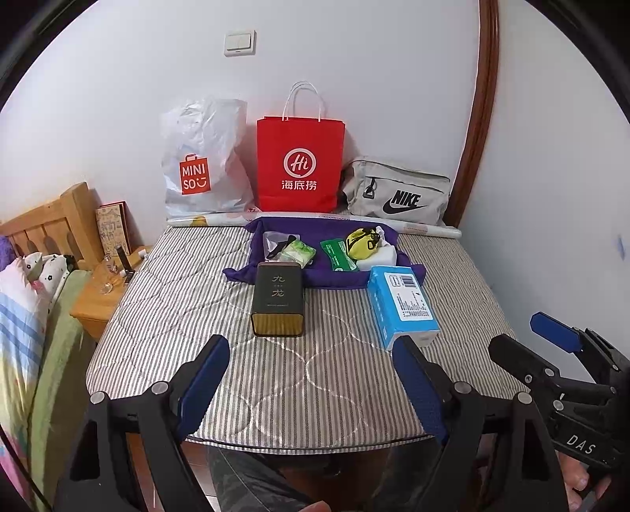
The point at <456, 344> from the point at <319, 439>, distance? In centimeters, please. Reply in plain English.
Just about 31 cm.
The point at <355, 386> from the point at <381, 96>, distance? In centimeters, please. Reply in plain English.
Just about 76 cm.
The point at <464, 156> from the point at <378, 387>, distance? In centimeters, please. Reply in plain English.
Just about 84 cm.
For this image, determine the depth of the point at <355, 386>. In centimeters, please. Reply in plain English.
Close to 33 cm.
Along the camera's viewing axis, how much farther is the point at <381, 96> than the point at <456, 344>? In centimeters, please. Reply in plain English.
Looks like 17 cm.
